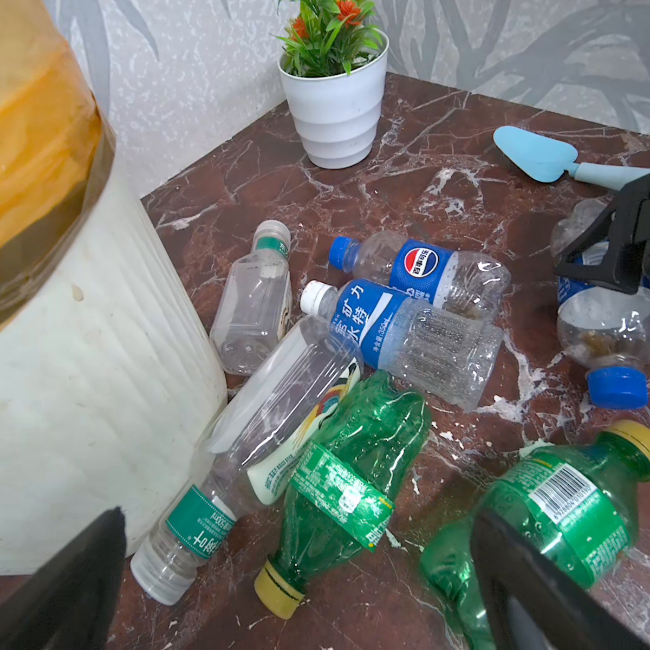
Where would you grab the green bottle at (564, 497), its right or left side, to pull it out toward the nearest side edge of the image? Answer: right
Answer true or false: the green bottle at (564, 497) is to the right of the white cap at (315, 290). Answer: true
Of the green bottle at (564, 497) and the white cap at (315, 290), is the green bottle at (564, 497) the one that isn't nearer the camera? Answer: no
